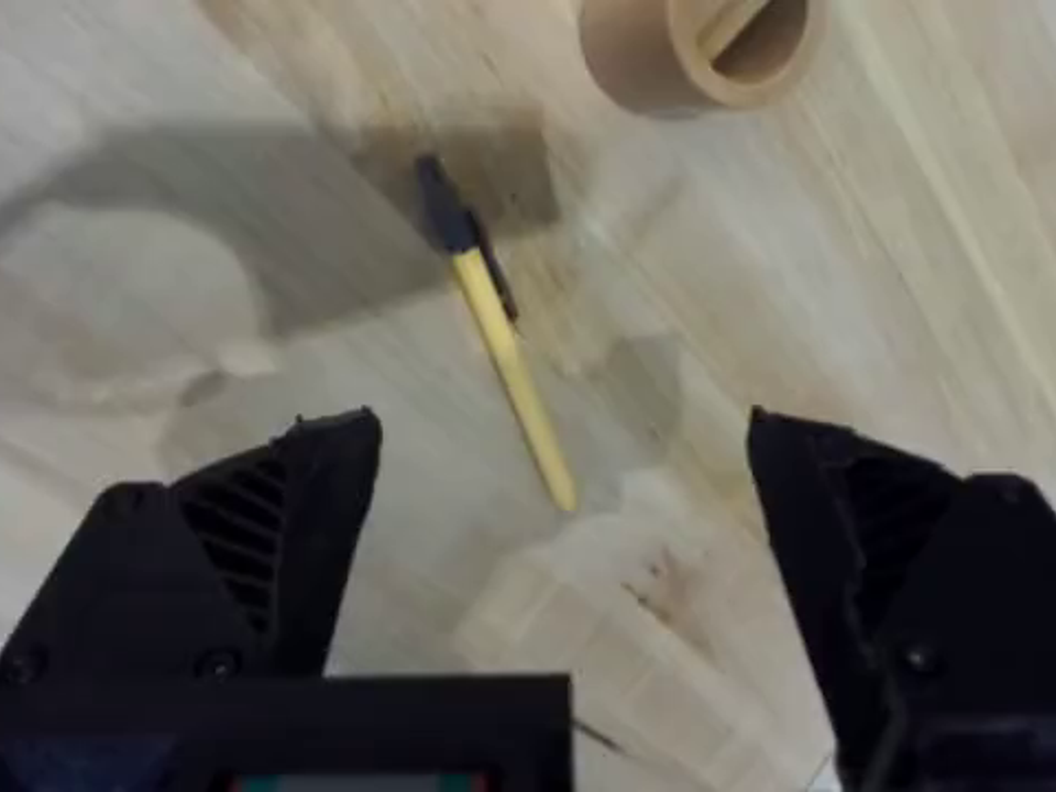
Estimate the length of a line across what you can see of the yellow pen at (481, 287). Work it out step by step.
Physical size ≈ 14.1 cm
Edge pixels: (424, 157), (576, 498)
Apparent size = √((576 − 424)² + (498 − 157)²) = 373 px
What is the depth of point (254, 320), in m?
0.258
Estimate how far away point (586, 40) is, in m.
0.278
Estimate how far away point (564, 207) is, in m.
0.293
